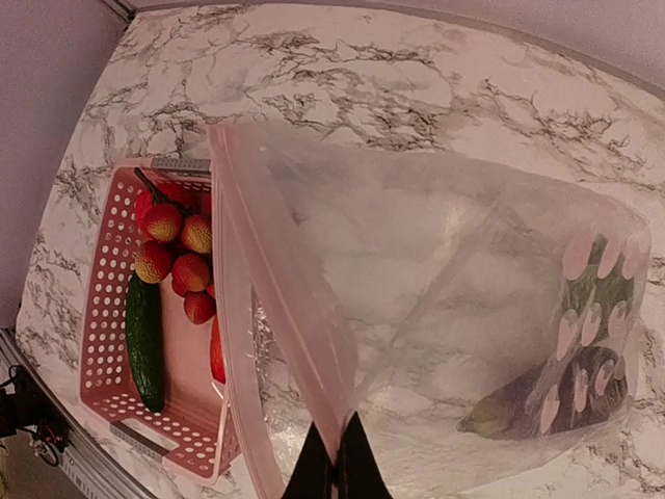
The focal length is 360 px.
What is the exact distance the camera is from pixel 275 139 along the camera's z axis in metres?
0.381

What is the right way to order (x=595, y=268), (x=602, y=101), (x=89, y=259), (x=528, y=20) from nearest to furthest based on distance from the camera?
(x=595, y=268) < (x=602, y=101) < (x=528, y=20) < (x=89, y=259)

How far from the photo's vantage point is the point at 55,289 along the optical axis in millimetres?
483

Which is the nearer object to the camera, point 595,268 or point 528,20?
point 595,268

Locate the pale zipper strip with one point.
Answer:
(278, 312)

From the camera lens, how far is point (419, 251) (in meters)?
0.319

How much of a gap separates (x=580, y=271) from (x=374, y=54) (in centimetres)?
31.3

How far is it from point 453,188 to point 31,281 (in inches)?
27.79

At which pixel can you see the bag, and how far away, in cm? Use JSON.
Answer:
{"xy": [447, 260], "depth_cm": 31.0}

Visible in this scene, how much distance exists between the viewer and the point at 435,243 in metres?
0.316

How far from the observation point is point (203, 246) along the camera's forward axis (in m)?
0.316

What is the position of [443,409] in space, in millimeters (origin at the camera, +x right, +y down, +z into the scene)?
(104, 142, 280)

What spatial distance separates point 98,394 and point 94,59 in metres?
0.628

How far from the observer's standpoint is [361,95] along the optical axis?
1.198 ft

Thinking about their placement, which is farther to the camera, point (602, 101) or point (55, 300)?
point (55, 300)

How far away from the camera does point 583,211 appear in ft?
0.897

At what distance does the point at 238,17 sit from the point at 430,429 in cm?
56.9

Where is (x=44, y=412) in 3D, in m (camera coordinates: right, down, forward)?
(-0.487, 0.289, 0.445)

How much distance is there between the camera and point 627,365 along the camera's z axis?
22.8 cm
